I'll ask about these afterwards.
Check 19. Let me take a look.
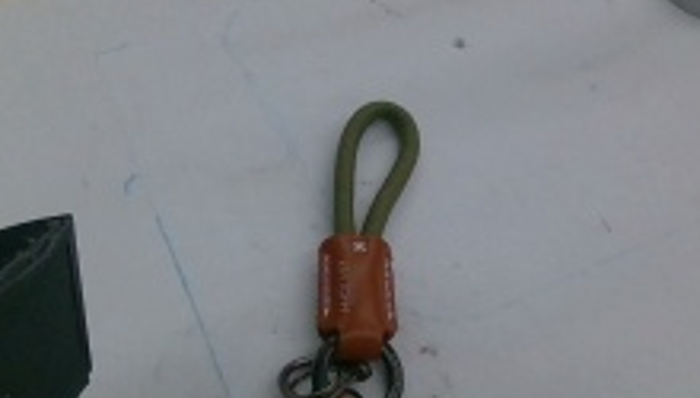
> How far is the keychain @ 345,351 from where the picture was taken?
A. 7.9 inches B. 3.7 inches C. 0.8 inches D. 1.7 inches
A.
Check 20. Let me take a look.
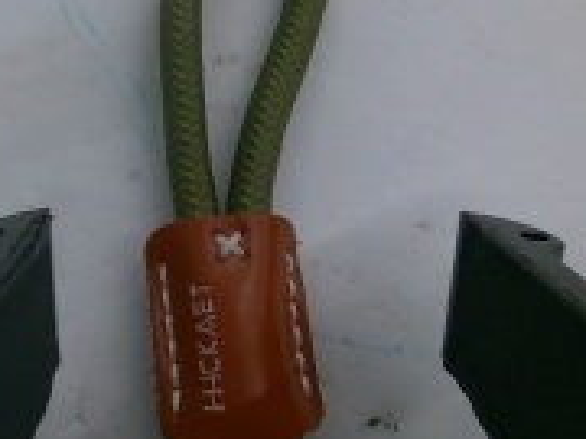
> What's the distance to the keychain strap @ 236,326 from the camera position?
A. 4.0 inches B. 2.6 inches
A.
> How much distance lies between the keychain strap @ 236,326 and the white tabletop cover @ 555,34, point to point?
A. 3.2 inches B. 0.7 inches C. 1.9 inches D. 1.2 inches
A.
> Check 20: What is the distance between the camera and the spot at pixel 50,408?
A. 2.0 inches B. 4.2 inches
B.
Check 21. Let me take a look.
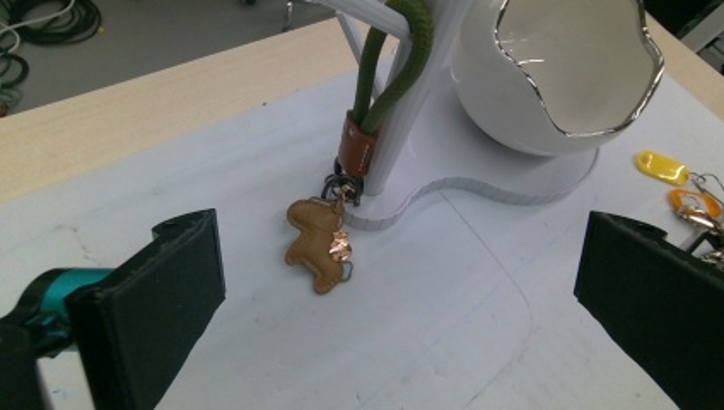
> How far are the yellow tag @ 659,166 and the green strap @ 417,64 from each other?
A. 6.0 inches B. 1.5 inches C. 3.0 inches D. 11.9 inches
D.
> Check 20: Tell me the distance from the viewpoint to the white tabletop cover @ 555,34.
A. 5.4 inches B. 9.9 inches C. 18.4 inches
A.
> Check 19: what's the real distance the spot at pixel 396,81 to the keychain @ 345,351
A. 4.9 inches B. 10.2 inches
A.
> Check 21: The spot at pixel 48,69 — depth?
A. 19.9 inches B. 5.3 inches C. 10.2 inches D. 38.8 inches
D.
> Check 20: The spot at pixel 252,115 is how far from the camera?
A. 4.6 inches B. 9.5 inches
A.
